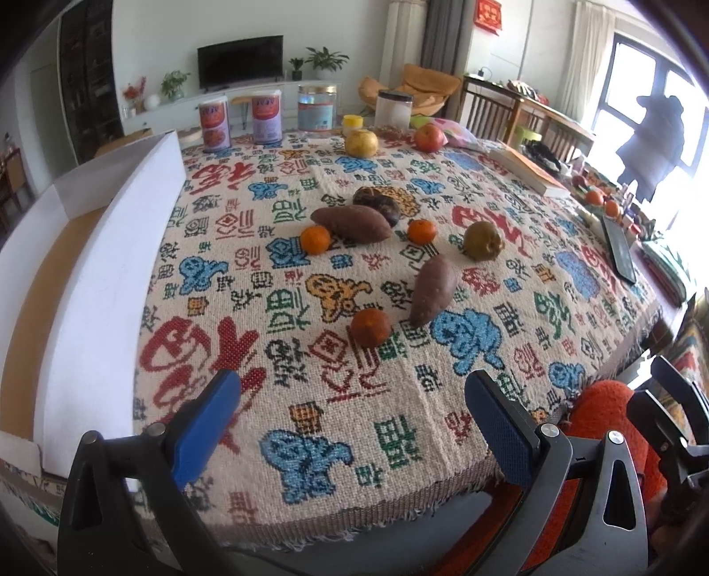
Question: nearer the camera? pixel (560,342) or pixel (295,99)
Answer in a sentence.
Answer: Pixel (560,342) is the nearer one.

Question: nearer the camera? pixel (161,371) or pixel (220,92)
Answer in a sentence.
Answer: Pixel (161,371) is the nearer one.

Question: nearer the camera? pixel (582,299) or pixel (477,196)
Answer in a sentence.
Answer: Pixel (582,299) is the nearer one.

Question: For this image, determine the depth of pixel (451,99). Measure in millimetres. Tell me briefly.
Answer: 1968 millimeters, roughly.

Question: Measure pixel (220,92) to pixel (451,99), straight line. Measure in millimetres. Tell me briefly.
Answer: About 2218 millimeters, straight-line.

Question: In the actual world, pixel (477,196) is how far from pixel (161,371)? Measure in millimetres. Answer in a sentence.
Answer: That's roughly 490 millimeters.

